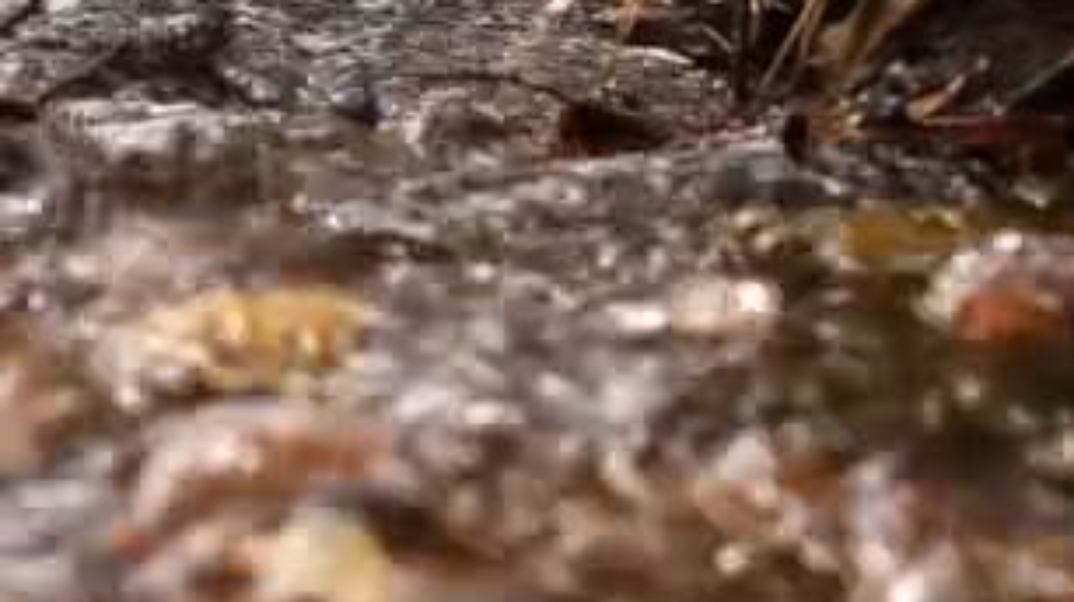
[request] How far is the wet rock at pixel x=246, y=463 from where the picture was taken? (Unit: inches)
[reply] I'd say 56 inches.
